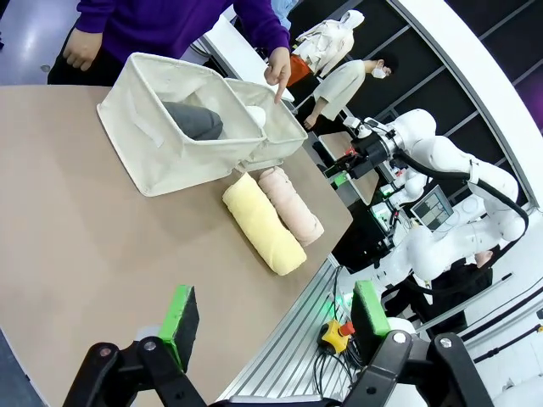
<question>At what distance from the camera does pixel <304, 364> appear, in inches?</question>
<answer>about 29.4 in</answer>
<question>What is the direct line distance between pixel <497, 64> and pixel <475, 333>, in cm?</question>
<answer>about 332.8 cm</answer>
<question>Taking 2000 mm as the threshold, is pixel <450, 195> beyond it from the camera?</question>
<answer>yep</answer>
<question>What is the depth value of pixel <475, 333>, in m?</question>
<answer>about 2.191 m</answer>
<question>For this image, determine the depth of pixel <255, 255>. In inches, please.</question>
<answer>about 24.5 in</answer>
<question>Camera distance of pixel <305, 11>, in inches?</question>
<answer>about 155.9 in</answer>
